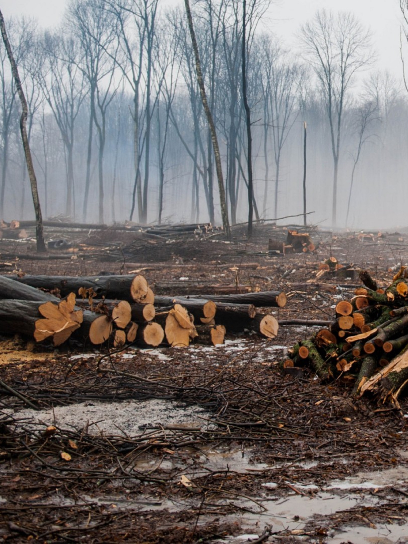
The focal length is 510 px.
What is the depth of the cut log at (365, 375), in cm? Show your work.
Opposite edges: (370, 355), (355, 395)
Actual size: about 40.0 cm
Size in pixels = sqrt((370 - 355)^2 + (395 - 355)^2) = 43 px
Depth = focal length * actual size / size in pixels = 510 * 40.0 / 43 = 474.4 cm
